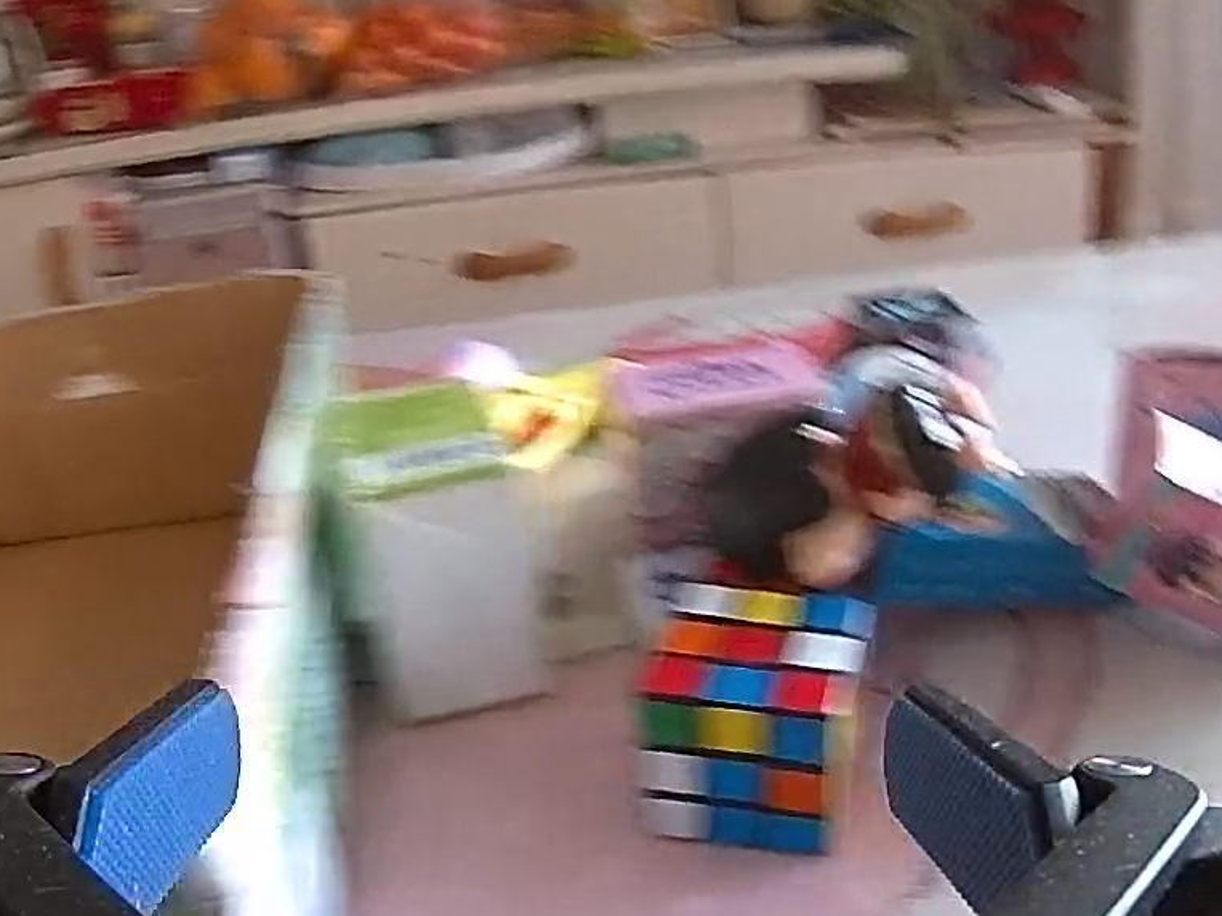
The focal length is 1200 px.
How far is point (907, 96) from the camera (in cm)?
157.7
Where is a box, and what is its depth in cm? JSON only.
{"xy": [434, 514], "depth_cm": 31.3}
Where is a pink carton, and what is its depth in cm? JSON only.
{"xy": [683, 399], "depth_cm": 36.3}
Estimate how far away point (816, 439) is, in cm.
33.6
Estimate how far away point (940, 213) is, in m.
1.54
